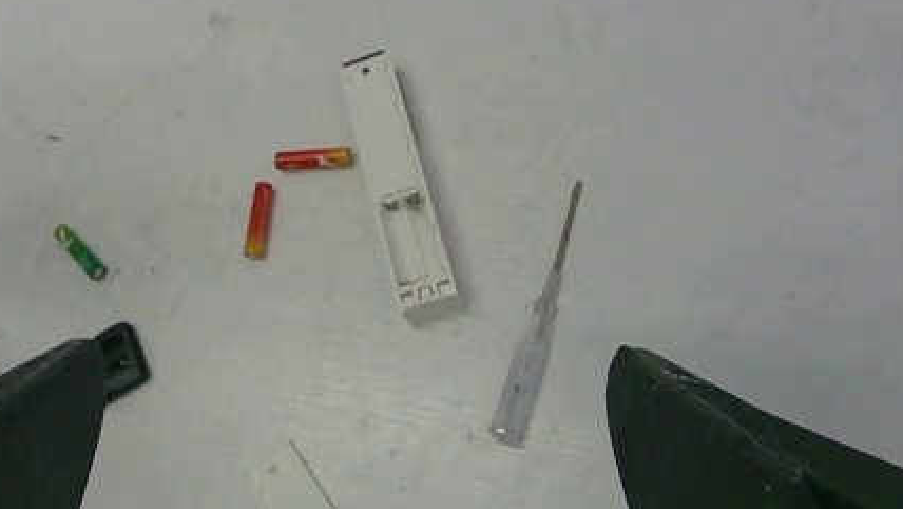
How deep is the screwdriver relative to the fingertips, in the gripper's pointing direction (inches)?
around 5 inches
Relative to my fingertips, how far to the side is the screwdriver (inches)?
right by 3 inches
